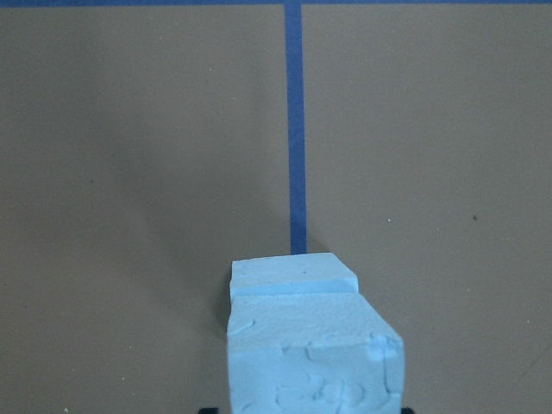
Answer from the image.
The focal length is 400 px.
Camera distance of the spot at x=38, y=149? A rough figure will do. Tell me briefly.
The spot at x=38, y=149 sits 9 in from the camera.
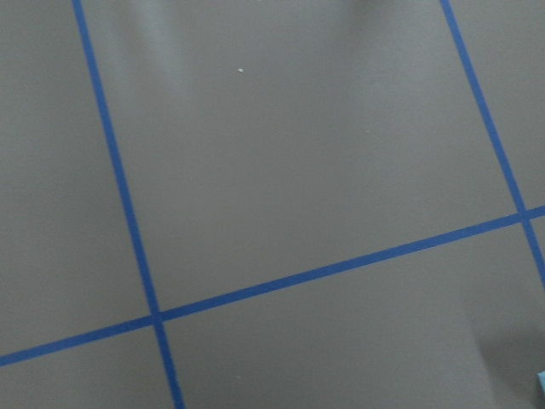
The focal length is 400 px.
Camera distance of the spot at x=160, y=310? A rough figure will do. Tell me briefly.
The spot at x=160, y=310 sits 16 in from the camera.
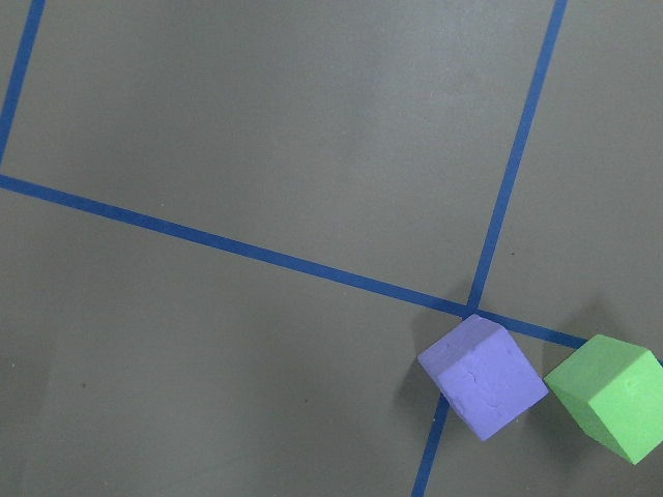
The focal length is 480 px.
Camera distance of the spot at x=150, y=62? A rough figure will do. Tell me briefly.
The spot at x=150, y=62 sits 15 in from the camera.
